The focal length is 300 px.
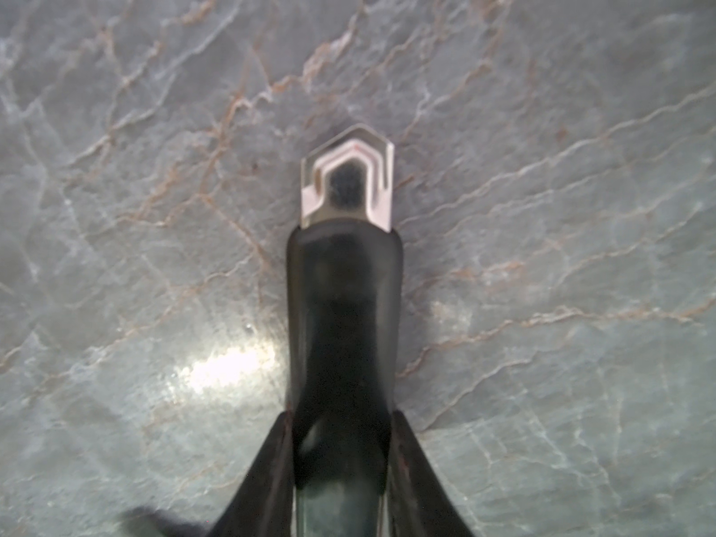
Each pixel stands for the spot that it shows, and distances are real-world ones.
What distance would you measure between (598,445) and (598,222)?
0.234 feet

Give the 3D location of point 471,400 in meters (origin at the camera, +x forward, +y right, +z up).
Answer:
(0.096, 0.035, -0.038)

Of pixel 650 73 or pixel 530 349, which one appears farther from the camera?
pixel 530 349

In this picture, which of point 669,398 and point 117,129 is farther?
point 669,398

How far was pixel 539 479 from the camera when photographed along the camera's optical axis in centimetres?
10.9

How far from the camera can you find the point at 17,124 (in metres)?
0.064

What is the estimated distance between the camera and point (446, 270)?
8.2 cm

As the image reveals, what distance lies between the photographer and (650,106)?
0.234ft

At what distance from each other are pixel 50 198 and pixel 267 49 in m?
0.064

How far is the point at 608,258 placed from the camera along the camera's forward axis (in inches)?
3.26

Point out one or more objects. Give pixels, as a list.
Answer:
- clear-tipped art knife [345, 303]

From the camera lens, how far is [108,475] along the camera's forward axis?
102 millimetres

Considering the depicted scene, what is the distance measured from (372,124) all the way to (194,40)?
0.042m

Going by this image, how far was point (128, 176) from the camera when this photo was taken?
0.226ft

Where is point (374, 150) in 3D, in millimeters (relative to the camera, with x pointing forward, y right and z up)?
(67, 3, 25)

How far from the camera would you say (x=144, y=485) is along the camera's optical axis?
104mm

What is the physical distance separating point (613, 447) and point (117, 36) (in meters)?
0.174

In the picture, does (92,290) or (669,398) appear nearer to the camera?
(92,290)
